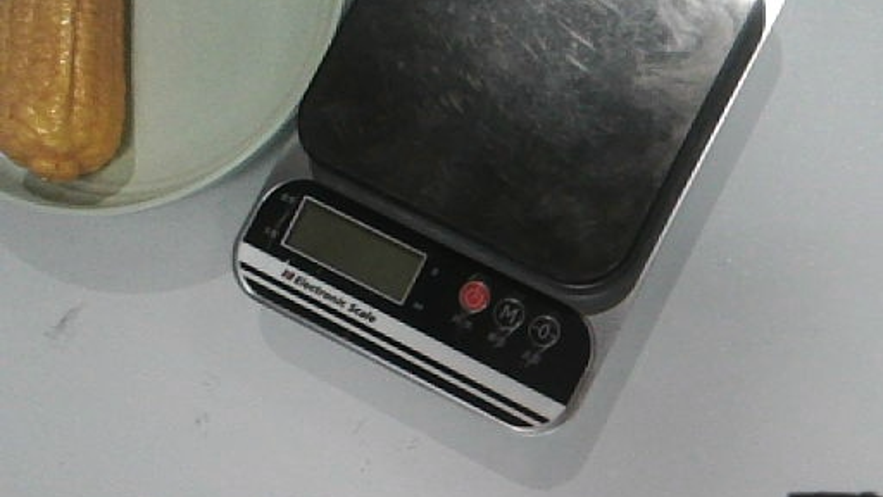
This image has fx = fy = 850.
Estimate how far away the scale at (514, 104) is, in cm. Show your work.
True size ≈ 14.2 cm
Edges: (337, 31), (676, 205)
Size in pixels = √((676 − 337)² + (205 − 31)²) = 381 px
Distance from the camera = focal length × true size ÷ size in pixels = 850 × 14.2 ÷ 381 = 31.7 cm
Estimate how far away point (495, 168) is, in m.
0.305
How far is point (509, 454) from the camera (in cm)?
32.8
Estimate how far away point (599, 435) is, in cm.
32.5
